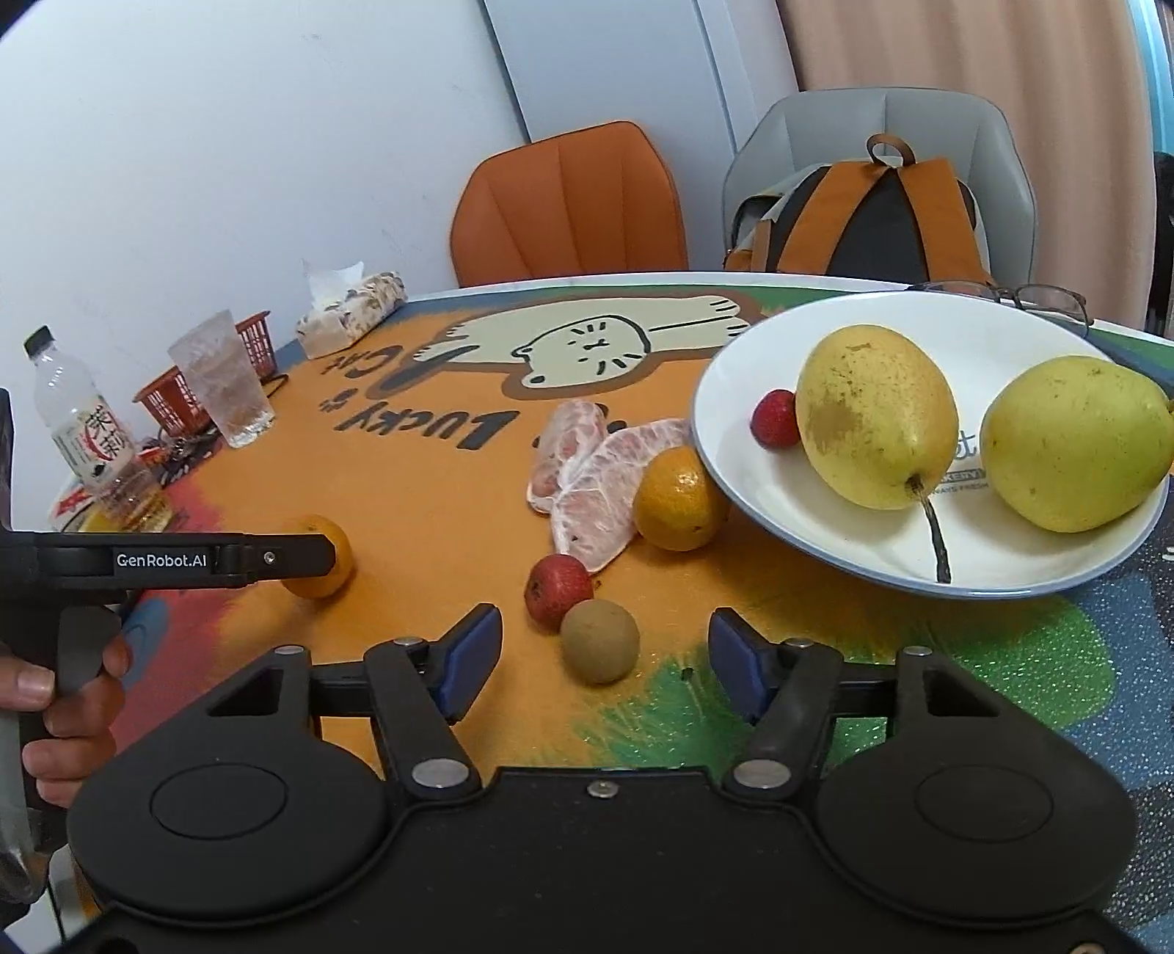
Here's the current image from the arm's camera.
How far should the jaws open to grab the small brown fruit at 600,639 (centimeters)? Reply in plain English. In reality, the small brown fruit at 600,639 is 2.6 cm wide.
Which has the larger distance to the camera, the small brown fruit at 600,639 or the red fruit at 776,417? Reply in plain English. Checking the small brown fruit at 600,639 against the red fruit at 776,417, the farther from the camera turns out to be the red fruit.
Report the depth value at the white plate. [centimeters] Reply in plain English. In this image, the depth of the white plate is roughly 20.5 cm.
